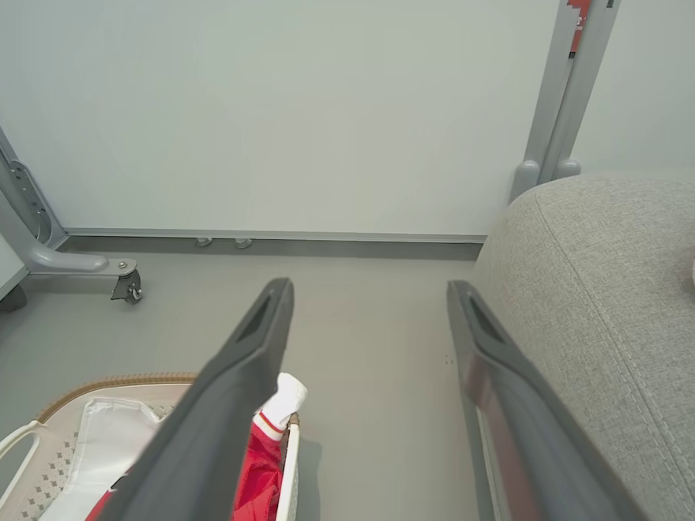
Q1. Now determine: the spot at pixel <109, 78> or the spot at pixel <643, 294>, which is farther from the camera?
A1. spot at pixel <109, 78>

Q2. what depth is the spot at pixel <694, 76> at
Measure in centimeters.
A2. 56

Q3. Need depth of the spot at pixel <321, 178> from the camera. Measure in centimeters.
A3. 74

